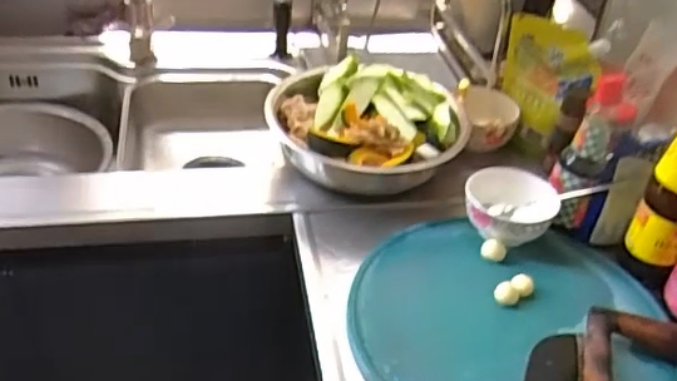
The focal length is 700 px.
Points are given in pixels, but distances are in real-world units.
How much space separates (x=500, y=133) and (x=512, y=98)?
0.070 metres

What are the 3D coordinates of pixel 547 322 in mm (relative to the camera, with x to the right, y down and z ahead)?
(229, 145, 763)

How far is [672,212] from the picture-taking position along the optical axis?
790 millimetres

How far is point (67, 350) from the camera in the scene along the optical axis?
105.1 centimetres

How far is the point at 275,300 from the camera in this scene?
1074 mm

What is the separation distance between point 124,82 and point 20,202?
0.417 metres

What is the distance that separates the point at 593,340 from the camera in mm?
717

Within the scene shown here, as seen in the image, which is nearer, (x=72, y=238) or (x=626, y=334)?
(x=626, y=334)

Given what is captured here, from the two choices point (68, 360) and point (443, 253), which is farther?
point (68, 360)

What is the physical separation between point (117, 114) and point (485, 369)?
83.1cm

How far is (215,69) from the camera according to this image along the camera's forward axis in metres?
1.262

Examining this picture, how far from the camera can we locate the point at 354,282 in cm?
82.7

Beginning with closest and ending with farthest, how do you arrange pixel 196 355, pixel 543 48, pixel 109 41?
pixel 543 48 < pixel 196 355 < pixel 109 41

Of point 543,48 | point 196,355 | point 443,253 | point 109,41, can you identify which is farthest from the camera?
point 109,41

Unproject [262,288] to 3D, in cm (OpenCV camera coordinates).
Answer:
(-11.6, 15.1, 106.8)

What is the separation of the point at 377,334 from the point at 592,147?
34.7cm

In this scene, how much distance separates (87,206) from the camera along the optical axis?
0.881 m

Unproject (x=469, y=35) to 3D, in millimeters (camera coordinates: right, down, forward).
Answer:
(221, -261, 1175)

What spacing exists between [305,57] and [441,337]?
2.277 ft

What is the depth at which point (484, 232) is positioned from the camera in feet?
2.773

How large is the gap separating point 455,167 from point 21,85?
0.790 metres

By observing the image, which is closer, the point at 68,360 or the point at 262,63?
the point at 68,360

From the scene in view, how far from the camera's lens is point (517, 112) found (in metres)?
1.024
